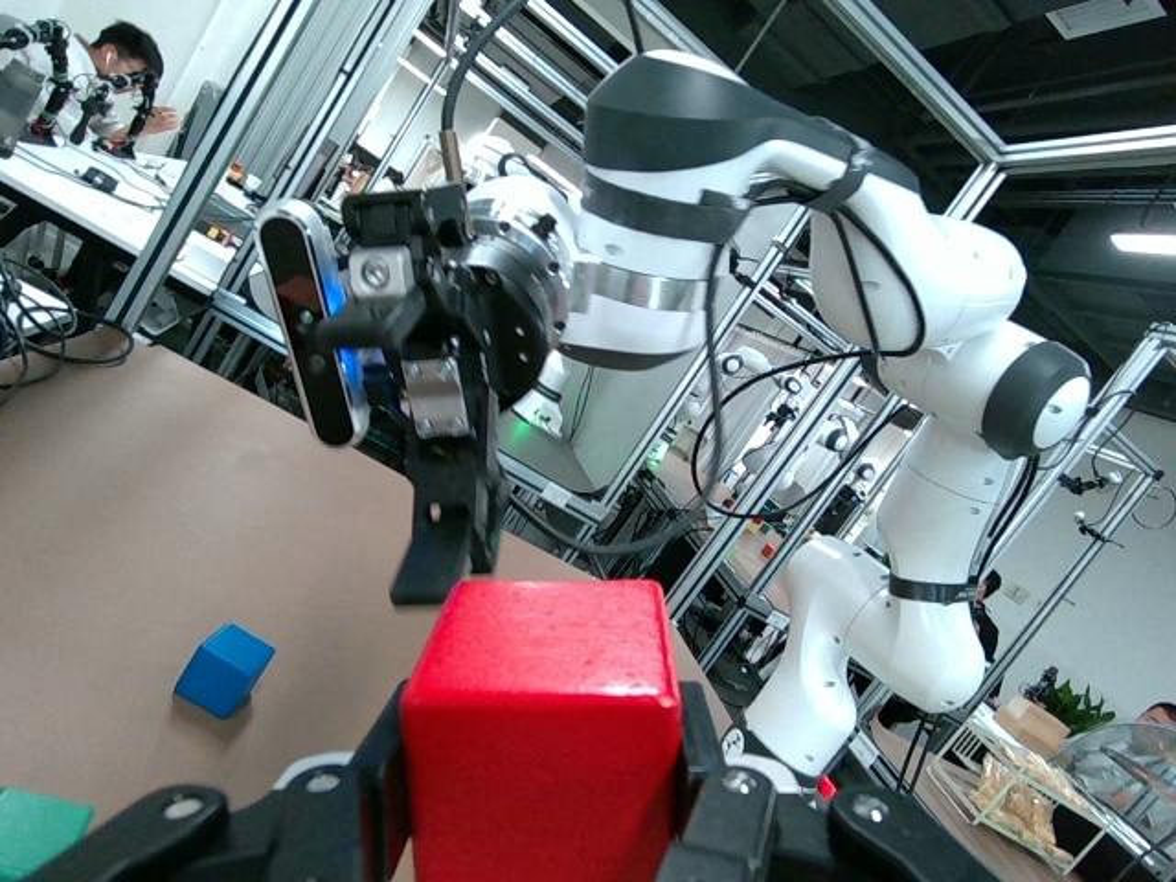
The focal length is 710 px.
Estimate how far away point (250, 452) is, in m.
1.00
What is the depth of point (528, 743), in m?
0.12
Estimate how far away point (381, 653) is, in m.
0.80
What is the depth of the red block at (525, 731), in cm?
12.4
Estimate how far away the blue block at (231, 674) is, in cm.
55.9
